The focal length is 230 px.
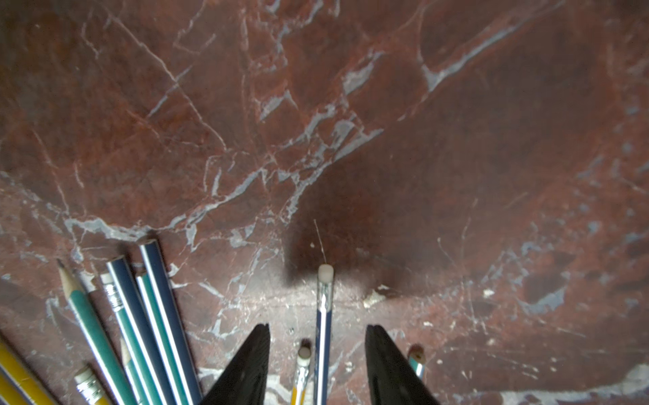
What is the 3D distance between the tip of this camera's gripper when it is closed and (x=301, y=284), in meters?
0.023

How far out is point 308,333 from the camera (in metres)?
0.118

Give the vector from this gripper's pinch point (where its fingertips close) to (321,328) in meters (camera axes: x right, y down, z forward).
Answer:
(0.001, 0.005, 0.014)

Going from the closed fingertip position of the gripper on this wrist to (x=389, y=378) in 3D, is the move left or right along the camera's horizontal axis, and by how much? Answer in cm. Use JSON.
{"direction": "right", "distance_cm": 2.1}

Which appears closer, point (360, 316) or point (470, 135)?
point (470, 135)

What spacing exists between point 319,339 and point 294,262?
3.7 cm

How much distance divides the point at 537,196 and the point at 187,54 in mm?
151

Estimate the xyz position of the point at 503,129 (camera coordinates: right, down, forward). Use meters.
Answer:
(0.071, -0.027, 0.087)

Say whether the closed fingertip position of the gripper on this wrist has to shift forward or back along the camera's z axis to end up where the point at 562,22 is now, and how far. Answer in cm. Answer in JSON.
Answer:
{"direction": "back", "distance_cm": 1.7}

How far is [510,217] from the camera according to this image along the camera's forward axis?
0.095 meters

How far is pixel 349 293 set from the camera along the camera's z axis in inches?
4.35

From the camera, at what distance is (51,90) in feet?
0.332

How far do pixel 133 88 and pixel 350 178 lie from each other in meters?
0.099

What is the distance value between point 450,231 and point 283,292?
0.269 feet

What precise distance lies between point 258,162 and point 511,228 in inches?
4.36

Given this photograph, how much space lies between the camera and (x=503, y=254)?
9.8cm

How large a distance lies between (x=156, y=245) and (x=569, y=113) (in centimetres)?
18.2

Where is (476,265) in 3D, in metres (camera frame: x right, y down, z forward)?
(0.071, 0.026, 0.101)

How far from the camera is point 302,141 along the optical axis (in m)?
0.096

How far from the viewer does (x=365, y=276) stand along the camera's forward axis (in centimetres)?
10.7

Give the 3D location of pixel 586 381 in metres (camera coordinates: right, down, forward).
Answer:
(0.129, 0.079, 0.109)

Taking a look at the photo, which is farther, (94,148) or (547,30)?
(94,148)

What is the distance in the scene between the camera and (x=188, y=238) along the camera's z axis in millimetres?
112

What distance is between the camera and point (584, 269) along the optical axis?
97 mm
